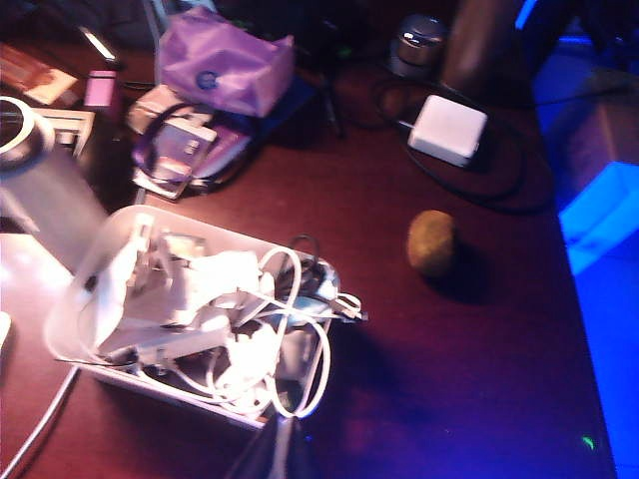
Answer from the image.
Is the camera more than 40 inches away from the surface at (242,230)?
No.
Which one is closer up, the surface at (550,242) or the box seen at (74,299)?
The box seen at (74,299).
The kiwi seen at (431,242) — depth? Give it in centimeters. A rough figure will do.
47 centimeters.
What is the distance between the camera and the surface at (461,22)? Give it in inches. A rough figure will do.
22 inches.
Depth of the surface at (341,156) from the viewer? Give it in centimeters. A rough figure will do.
58 centimeters.
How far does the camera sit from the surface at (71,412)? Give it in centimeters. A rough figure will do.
42 centimeters.
